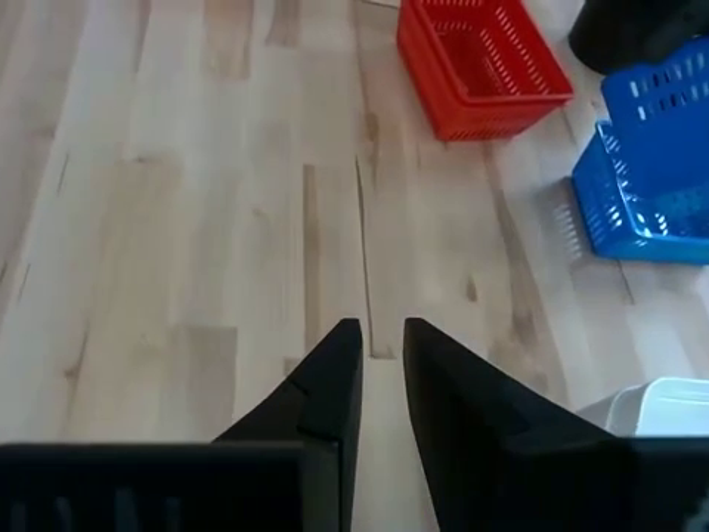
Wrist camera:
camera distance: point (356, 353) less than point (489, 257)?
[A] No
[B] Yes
B
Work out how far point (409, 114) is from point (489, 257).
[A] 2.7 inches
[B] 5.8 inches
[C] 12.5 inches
B
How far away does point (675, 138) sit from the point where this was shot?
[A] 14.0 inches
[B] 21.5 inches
A
